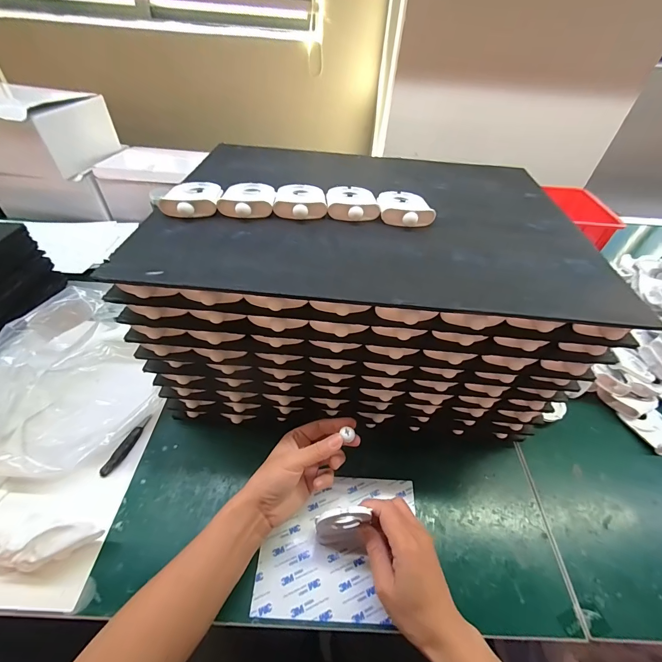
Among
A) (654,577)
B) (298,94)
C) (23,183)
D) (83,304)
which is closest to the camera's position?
(654,577)

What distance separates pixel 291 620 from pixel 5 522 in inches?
12.09

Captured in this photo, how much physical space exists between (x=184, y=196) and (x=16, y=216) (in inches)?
27.92

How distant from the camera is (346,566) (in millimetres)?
344

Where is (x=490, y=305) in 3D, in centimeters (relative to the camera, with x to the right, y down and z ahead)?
(13.5, -2.2, 28.1)

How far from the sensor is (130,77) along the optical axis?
1.537 m

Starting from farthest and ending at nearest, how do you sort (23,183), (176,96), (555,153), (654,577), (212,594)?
(176,96) > (555,153) > (23,183) > (654,577) > (212,594)

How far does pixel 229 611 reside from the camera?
31.0cm

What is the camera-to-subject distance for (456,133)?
1.150 m

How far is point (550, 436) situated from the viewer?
1.504 ft

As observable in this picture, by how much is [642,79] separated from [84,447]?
1.583 m

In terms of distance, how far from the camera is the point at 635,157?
1.098m

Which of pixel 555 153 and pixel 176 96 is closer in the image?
pixel 555 153

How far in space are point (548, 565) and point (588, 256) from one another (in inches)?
13.15

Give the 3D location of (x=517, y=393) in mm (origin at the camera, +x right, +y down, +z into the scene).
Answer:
(217, 73, 384)

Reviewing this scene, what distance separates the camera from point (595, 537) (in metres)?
0.378

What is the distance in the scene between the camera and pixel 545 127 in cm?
109.7

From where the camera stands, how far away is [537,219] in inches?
15.69

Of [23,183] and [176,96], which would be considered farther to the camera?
[176,96]

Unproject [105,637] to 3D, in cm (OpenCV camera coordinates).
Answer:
(-18.1, 24.5, 26.3)

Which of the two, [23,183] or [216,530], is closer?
[216,530]

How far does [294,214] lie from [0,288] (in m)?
0.488

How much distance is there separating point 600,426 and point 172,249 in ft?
1.956
